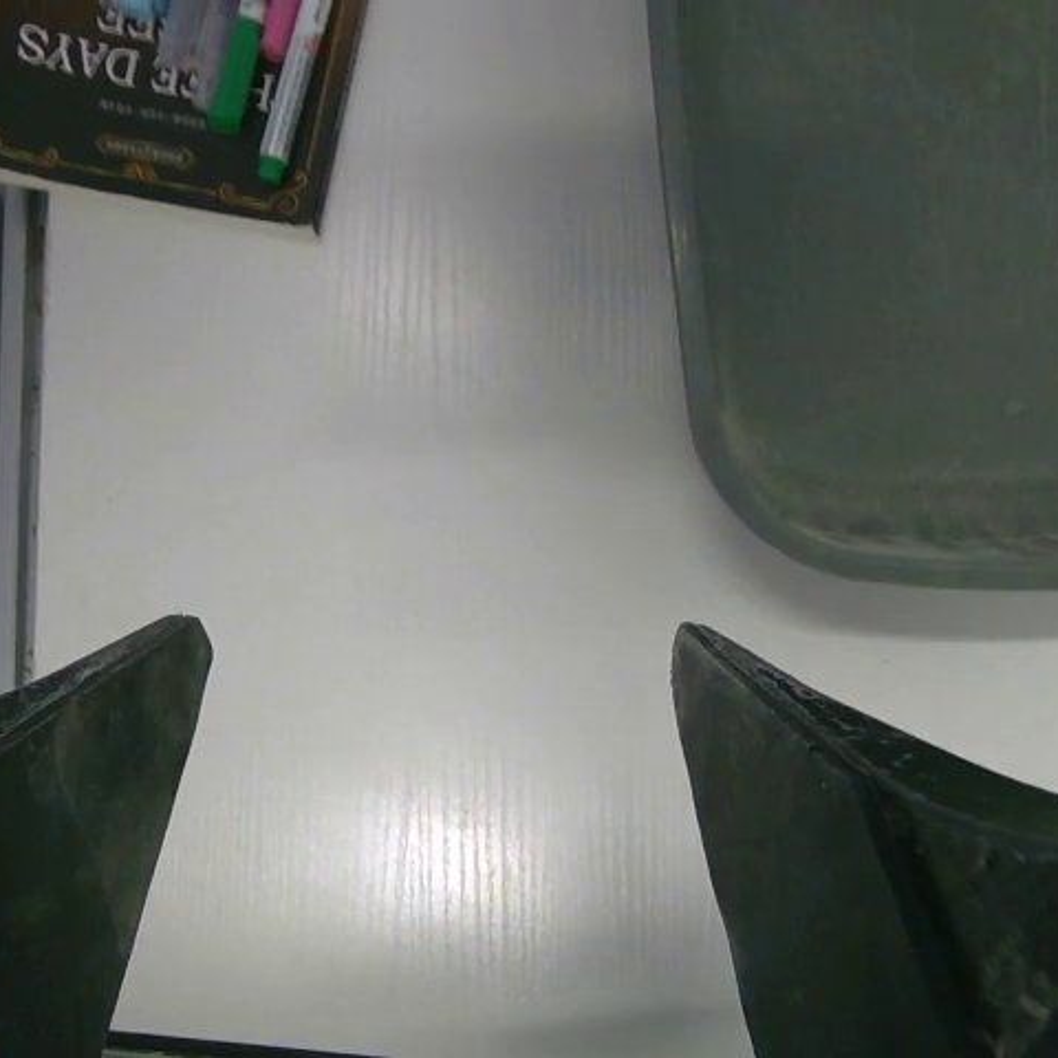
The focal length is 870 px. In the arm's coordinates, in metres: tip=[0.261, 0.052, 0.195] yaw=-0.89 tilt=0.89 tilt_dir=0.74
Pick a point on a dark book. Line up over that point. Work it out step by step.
Dark book: at (67, 98)
Spot straight below the gripper: (516, 591)
Gap right in the image ≈ -0.175 m
Gap up in the image ≈ 0.193 m
Image right, in the arm's axes = (cos(yaw), sin(yaw)) = (cos(-0.89), sin(-0.89)) = (0.629, -0.777)
Image up, in the arm's axes = (-sin(yaw), cos(yaw)) = (0.777, 0.629)
Move = gap right · image right + gap up · image up = -0.175 · (0.629, -0.777) + 0.193 · (0.777, 0.629) = (0.040, 0.257) m
Goal = tip + move = (0.261, 0.052) + (0.040, 0.257) = (0.301, 0.309) m
Distance to move = √(0.040² + 0.257²) = 0.260 m
Already lined up (within 0.02 m)? 0.260 ≥ 0.02, so no
